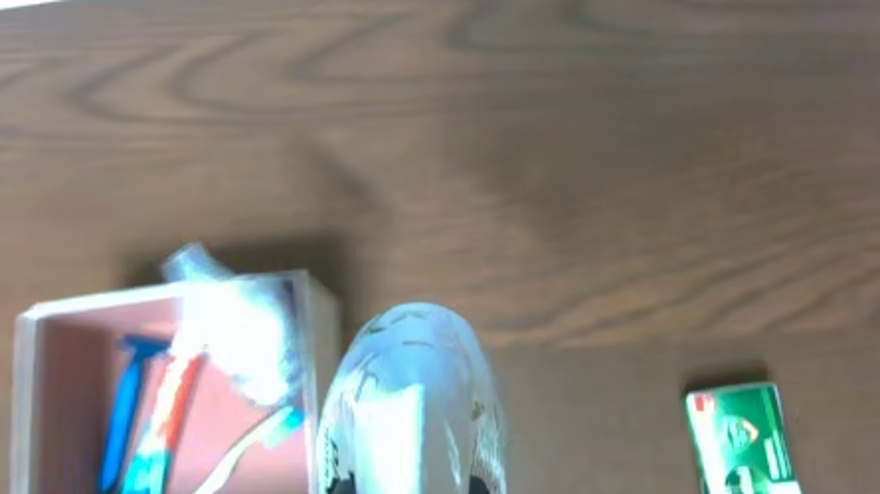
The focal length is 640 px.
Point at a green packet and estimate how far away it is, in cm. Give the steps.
Pixel: (750, 491)
Edges: (701, 466), (787, 452)
Span in the image = sqrt((787 - 701)**2 + (466 - 452)**2) = 87 px
Actual span ~ 5.2 cm
Distance from the camera = focal length * actual span / span in the image = 640 * 5.2 / 87 = 38.3 cm
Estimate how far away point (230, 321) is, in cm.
32.8
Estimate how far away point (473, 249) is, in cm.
48.2
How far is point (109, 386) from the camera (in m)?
0.49
